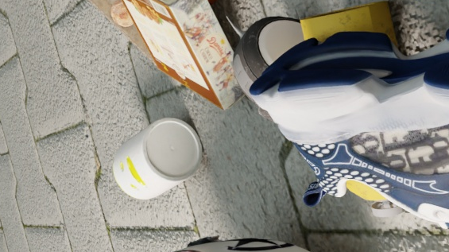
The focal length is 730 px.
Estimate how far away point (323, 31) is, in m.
0.542
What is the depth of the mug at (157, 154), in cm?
91.8
